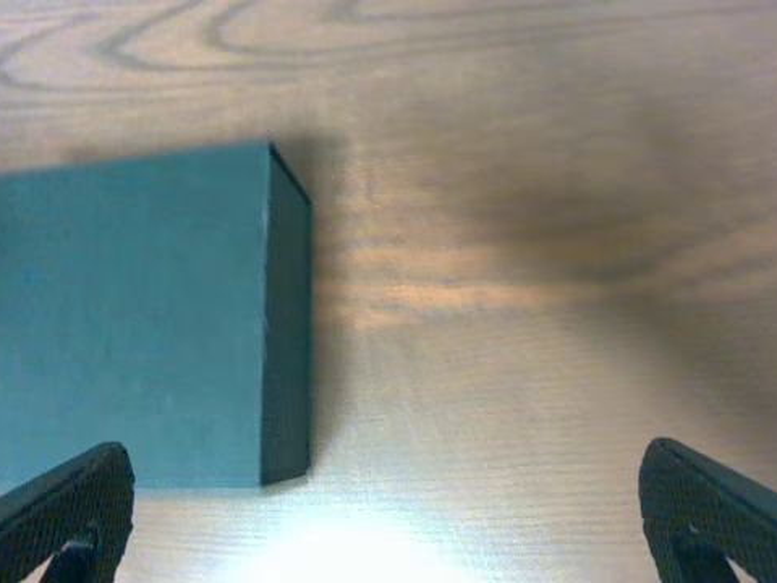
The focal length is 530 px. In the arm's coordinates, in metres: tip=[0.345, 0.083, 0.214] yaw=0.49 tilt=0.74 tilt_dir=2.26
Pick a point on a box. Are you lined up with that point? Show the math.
Box: pixel (118, 321)
Going straight down, the gripper lands at: (448, 459)
Offset right in the picture ≈ -0.162 m
Offset up in the picture ≈ 0.067 m
Picture right, in the arm's axes = (cos(yaw), sin(yaw)) = (cos(0.49), sin(0.49)) = (0.882, 0.471)
Picture up, in the arm's axes = (-sin(yaw), cos(yaw)) = (-0.471, 0.882)
Move = offset right × picture right + offset up × picture up = -0.162 × (0.882, 0.471) + 0.067 × (-0.471, 0.882) = (-0.174, -0.017) m
Goal = tip + move = (0.345, 0.083) + (-0.174, -0.017) = (0.171, 0.066) m
Length of the move = √((-0.174)² + (-0.017)²) = 0.175 m
Lined up (within 0.02 m)? 0.175 ≥ 0.02, so no
